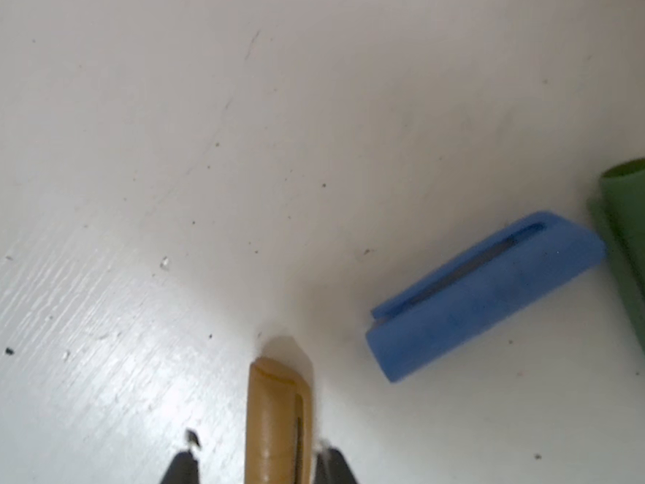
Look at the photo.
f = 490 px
If I stand where the camera is, which way do I move my hand to go from the blue pen cap at (532, 256) to the orange-brown pen cap at (279, 392), right or left? -> left
Does the blue pen cap at (532, 256) lie within pixel columns width / 2 to width? -> yes
